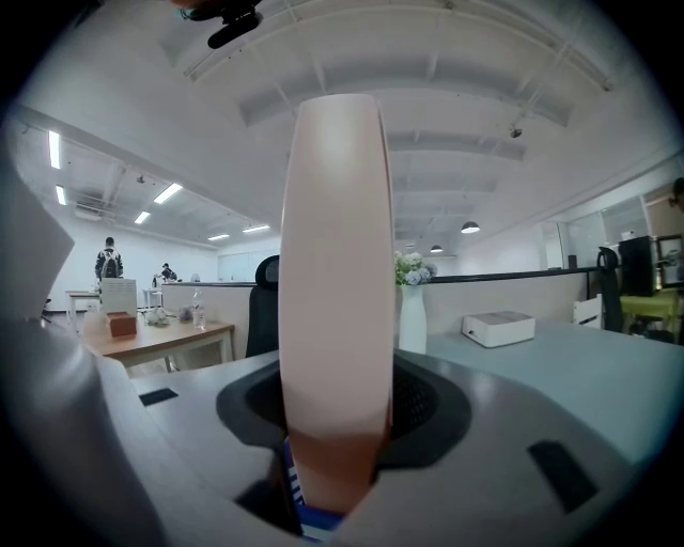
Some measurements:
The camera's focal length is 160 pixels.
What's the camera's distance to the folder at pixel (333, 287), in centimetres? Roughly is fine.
7cm
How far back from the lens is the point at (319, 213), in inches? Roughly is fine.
3in
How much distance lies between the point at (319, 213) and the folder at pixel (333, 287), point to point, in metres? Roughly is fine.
0.04m
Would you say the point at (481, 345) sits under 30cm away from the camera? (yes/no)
No
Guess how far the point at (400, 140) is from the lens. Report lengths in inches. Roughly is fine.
101in
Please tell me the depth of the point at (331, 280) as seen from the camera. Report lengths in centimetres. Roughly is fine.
7cm
